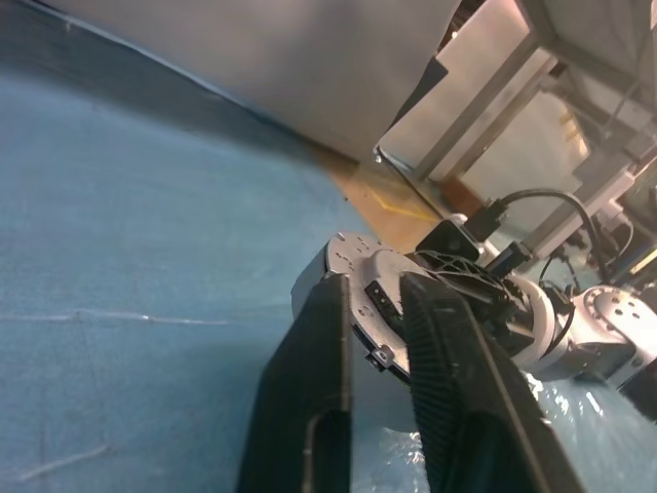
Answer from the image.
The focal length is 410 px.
Find the depth of the spot at pixel (134, 458).
17.0 centimeters.
Find the depth of the spot at pixel (566, 308).
27.4 centimeters.
Find the depth of the spot at pixel (95, 214).
27.0 centimeters.
Find the depth of the spot at pixel (132, 180).
32.4 centimeters.
Find the depth of the spot at pixel (95, 108).
37.3 centimeters.
Find the depth of the spot at pixel (30, 478).
14.5 centimeters.
What is the direct line distance between the spot at pixel (30, 478) and the spot at pixel (95, 214)?
17.2 centimeters.
